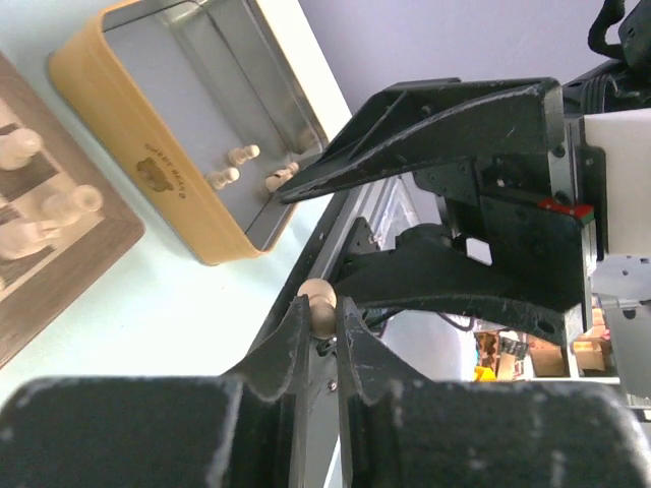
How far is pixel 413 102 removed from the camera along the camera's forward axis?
0.182 m

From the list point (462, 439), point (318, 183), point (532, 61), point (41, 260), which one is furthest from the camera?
point (532, 61)

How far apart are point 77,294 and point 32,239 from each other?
0.055 m

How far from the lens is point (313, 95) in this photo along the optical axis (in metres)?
0.526

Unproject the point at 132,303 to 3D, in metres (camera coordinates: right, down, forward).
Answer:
(-0.129, 0.037, 0.259)

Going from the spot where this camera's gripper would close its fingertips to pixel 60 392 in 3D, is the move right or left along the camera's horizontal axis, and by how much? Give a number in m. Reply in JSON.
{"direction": "left", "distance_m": 0.021}

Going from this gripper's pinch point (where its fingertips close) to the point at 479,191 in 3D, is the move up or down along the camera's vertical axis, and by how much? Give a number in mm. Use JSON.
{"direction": "up", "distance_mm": 44}

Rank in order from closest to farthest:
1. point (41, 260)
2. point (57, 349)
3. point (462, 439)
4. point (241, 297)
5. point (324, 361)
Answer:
point (462, 439)
point (324, 361)
point (41, 260)
point (57, 349)
point (241, 297)

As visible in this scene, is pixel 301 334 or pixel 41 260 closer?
pixel 301 334

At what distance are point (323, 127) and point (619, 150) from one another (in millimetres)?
301

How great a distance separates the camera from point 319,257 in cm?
45.9

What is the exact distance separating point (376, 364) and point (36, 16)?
0.967 feet

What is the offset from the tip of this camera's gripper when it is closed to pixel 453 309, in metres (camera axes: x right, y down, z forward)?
(0.062, 0.013, 0.043)

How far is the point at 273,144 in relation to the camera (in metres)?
0.414

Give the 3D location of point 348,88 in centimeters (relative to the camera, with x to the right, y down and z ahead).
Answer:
(3.2, -26.0, 65.1)

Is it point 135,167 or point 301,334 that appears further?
point 135,167

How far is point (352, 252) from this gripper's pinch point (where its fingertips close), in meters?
0.355

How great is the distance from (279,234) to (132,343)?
0.127m

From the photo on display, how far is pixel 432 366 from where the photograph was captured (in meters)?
0.702

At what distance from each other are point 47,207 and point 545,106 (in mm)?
227

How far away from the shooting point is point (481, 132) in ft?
0.464

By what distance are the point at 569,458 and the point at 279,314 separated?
365mm

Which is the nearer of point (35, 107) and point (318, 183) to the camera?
point (318, 183)

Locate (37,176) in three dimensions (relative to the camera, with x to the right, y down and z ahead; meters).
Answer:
(-0.150, -0.036, 0.202)

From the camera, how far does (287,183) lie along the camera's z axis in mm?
191

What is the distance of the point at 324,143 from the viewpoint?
16.27 inches

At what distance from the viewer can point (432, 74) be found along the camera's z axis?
603mm
